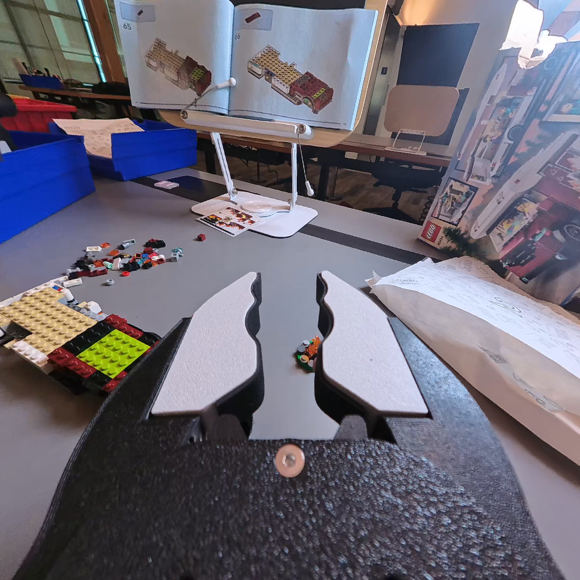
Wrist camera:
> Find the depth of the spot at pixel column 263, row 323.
Roughly 25.9 centimetres from the viewpoint.
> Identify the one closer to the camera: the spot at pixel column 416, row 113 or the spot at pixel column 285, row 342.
The spot at pixel column 285, row 342 is nearer.
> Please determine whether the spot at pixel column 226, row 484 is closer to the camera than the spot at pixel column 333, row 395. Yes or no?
yes
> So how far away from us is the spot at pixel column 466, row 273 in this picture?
The depth is 35.0 centimetres.
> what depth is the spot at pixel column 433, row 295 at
Looks like 23.0 centimetres.
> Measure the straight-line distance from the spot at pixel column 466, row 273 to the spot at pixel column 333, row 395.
Estimated: 37.4 centimetres.
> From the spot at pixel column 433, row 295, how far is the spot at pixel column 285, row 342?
The distance is about 14.8 centimetres.
